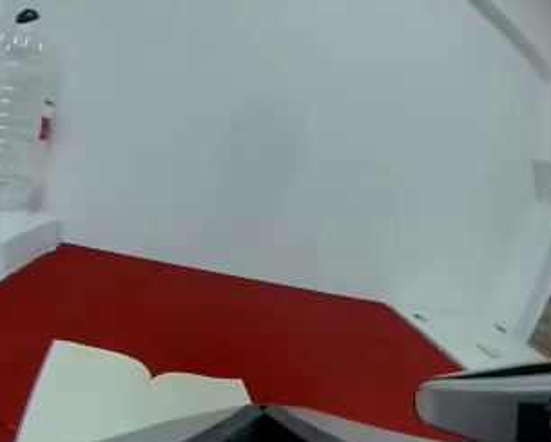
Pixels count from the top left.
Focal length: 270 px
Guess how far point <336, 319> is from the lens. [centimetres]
74.6 centimetres
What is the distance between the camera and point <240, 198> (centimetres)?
83.5 centimetres
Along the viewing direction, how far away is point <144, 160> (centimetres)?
74.8 centimetres
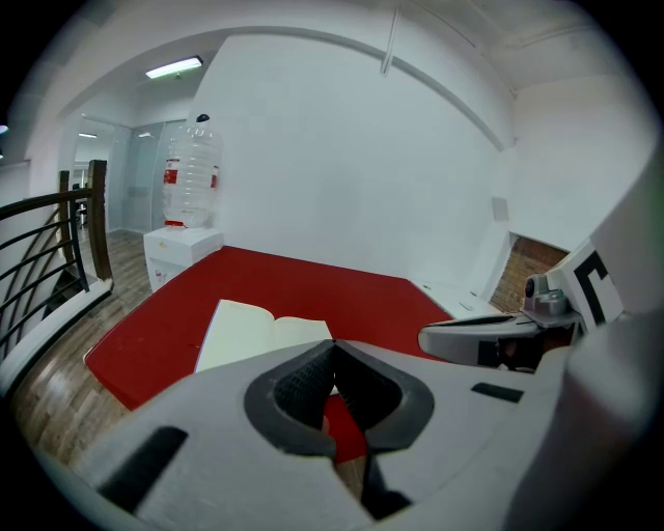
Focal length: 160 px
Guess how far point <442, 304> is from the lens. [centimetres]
78.9 centimetres
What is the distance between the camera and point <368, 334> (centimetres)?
44.2 centimetres
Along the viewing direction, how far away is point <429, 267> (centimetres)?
104.4 centimetres
